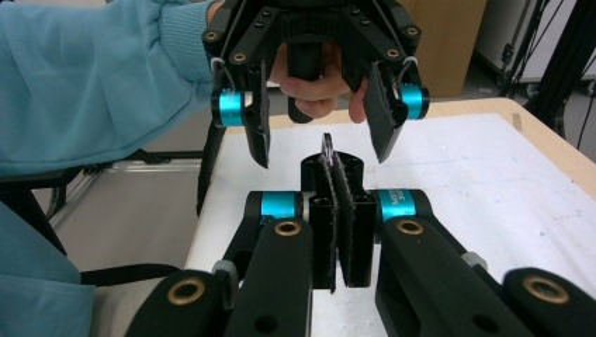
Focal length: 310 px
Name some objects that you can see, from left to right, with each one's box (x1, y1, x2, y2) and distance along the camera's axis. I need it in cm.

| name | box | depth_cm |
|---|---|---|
| black metal stand | [499, 0, 545, 98] | 121.7 |
| black metal stand | [524, 0, 596, 136] | 116.6 |

